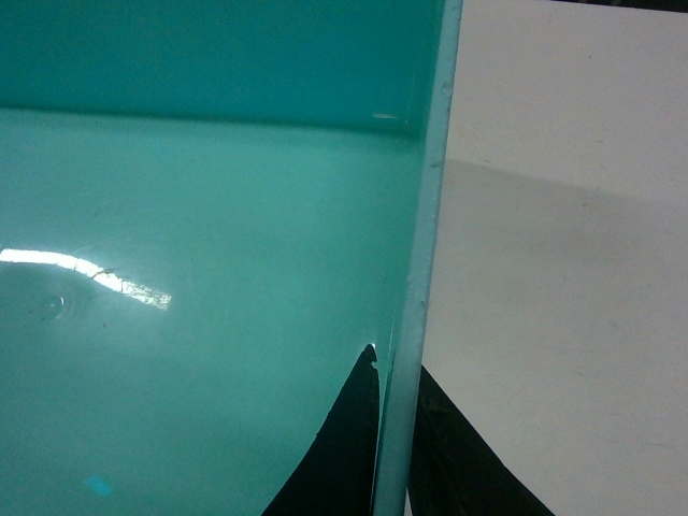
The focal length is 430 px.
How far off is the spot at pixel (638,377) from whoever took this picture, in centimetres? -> 17.3
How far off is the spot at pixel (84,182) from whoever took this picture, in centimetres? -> 21.2
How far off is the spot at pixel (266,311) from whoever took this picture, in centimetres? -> 18.1
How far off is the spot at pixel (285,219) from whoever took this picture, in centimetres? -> 19.4
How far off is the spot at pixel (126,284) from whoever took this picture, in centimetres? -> 19.1
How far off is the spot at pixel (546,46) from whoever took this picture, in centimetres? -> 23.7
